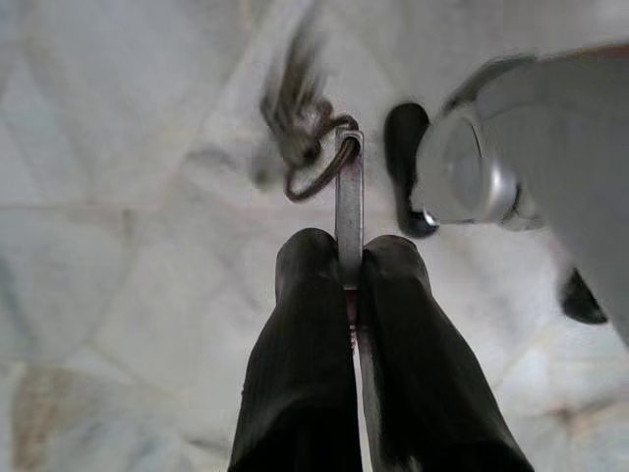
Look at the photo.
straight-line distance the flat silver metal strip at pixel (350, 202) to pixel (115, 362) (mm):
882
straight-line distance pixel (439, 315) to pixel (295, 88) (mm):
589
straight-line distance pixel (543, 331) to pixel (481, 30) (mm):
465
